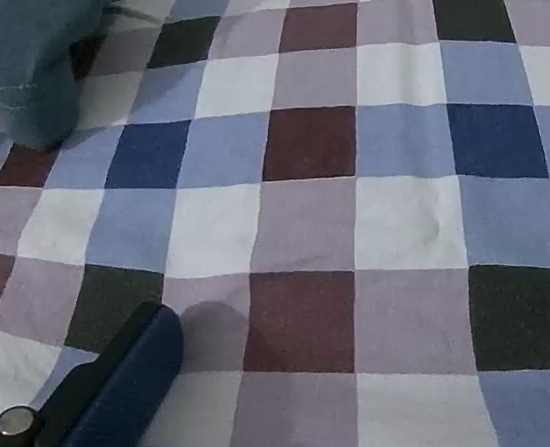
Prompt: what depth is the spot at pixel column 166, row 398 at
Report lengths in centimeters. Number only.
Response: 10.6

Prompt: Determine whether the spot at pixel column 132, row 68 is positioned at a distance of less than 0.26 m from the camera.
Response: Yes

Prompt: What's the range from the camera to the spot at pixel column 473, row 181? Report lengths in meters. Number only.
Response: 0.118

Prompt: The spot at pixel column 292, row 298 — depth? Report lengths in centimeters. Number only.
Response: 11.3

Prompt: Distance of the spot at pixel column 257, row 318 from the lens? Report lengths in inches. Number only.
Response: 4.4

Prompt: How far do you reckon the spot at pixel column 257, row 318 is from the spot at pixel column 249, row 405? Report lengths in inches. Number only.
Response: 0.8

